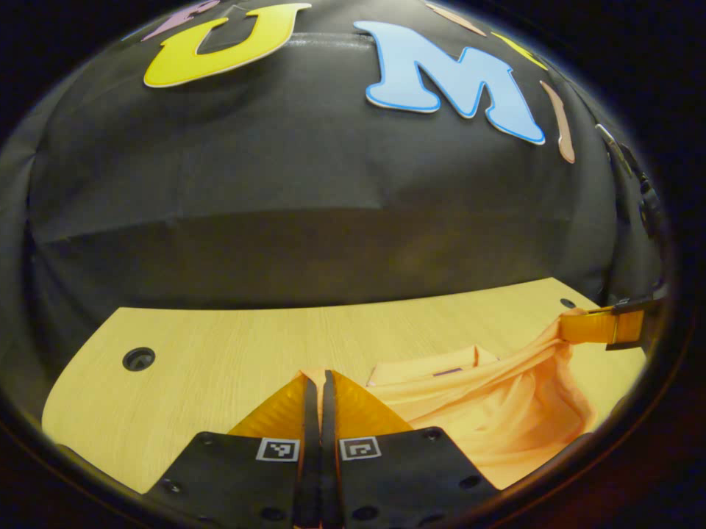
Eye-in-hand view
- please estimate depth for the point at [374, 363]
Tell me briefly.
- The depth of the point at [374, 363] is 0.258 m.
- In terms of distance from the camera, does the table near [215, 353] exceed the point at [163, 242]? (yes/no)
- no
- How far away does the point at [259, 379] sit from the point where this was shot? Answer in a sentence.
- The distance between the camera and the point at [259, 379] comes out to 0.213 m.
- How much distance separates the camera from the point at [171, 208]? Answer in a sentence.
- From the lens, the point at [171, 208] is about 0.267 m away.
